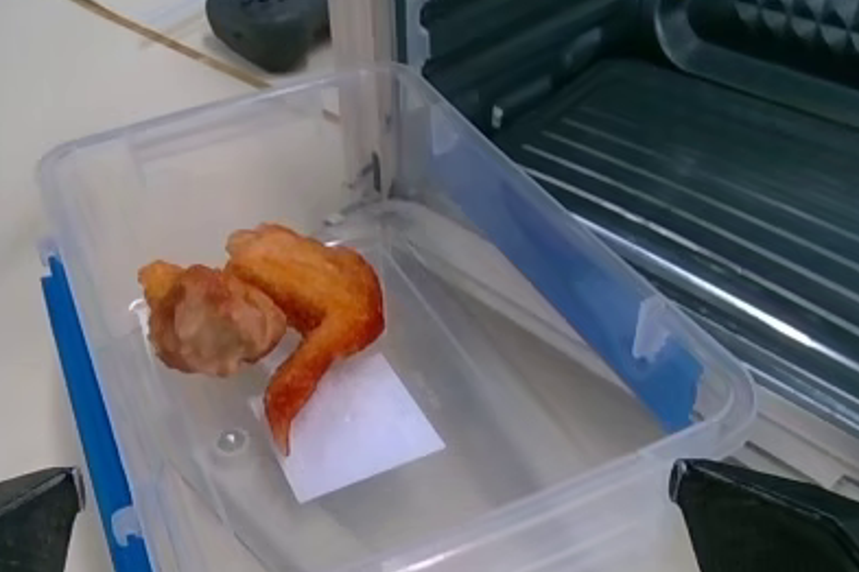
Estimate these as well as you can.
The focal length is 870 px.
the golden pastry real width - 4.7 cm.
